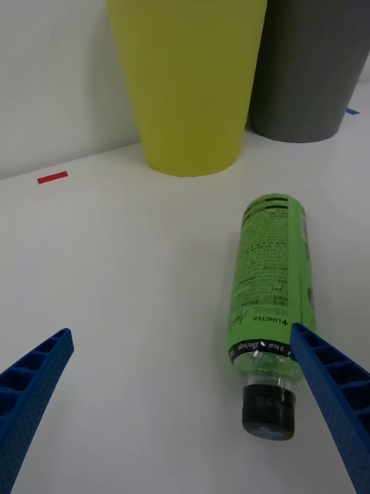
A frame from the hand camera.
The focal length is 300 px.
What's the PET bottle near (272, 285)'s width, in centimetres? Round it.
6 centimetres
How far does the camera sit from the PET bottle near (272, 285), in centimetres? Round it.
22 centimetres
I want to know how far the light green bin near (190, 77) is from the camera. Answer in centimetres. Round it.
35 centimetres
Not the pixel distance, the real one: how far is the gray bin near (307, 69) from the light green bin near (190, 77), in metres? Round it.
0.20 metres
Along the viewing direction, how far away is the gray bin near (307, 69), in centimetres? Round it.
43 centimetres
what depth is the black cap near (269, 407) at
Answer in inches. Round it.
7 inches
